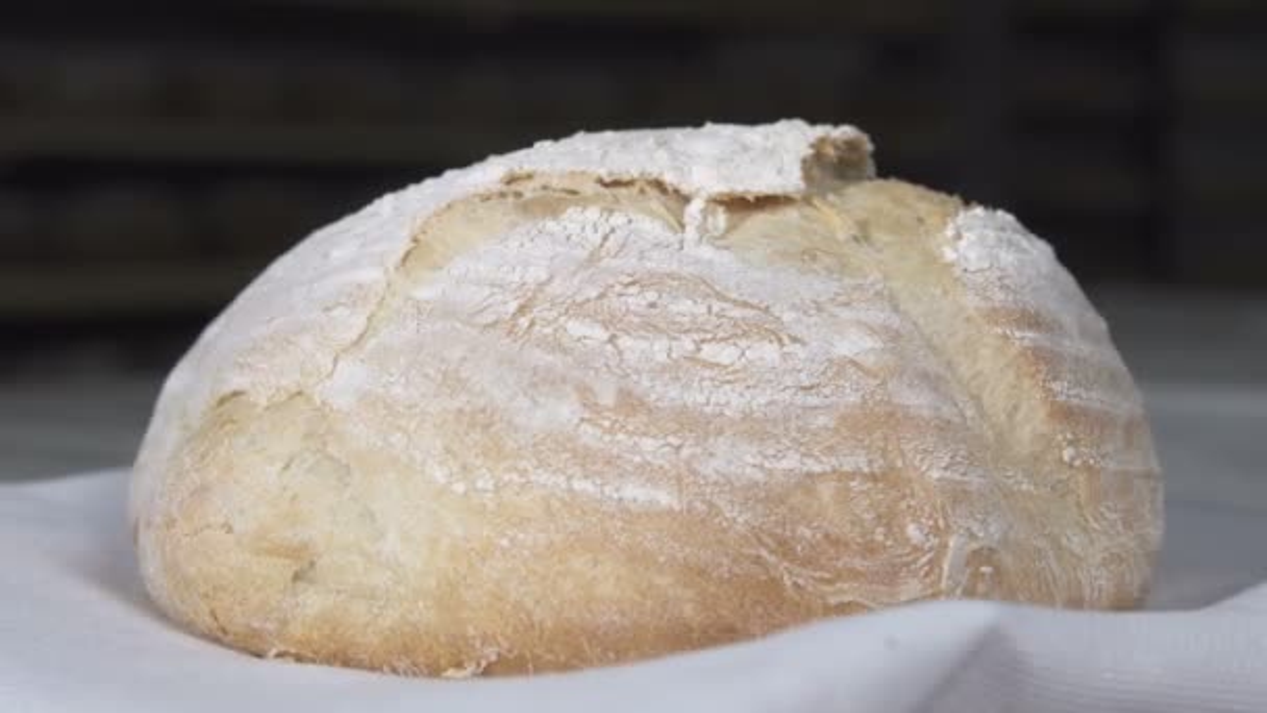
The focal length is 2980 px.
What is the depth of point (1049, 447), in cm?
67.0
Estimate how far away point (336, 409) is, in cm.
65.2
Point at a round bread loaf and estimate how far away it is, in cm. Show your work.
Pixel: (640, 413)
Endpoints: (140, 455), (1124, 372)
Apparent size = sqrt((1124 - 140)**2 + (455 - 372)**2) = 987 px
Physical size ~ 21.5 cm
Depth = focal length * physical size / apparent size = 2980 * 21.5 / 987 = 64.9 cm
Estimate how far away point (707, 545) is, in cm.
61.9
